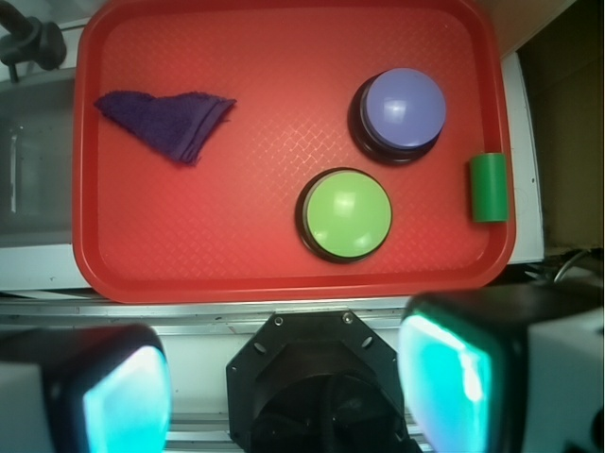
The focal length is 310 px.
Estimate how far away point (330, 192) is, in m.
0.259
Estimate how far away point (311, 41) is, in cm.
29.8
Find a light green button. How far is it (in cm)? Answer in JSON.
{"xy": [345, 214], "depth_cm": 25.8}
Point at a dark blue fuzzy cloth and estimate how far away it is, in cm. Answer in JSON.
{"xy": [164, 120], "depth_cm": 28.0}
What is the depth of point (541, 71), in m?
0.298
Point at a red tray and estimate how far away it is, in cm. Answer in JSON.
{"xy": [189, 255], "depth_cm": 28.6}
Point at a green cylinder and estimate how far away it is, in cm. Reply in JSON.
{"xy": [490, 186], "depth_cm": 27.0}
